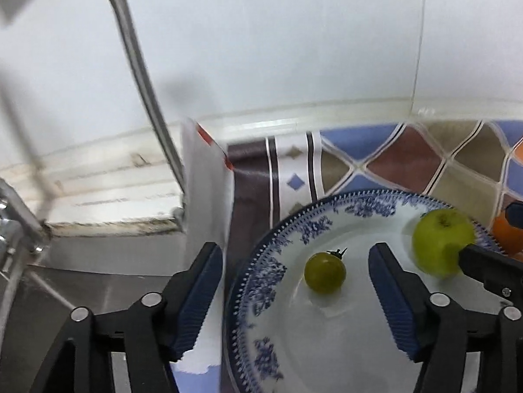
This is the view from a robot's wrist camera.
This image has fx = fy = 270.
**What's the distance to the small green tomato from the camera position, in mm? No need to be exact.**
About 167 mm

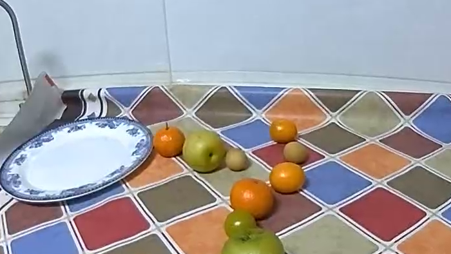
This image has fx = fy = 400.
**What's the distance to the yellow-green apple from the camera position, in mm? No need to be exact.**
About 445 mm

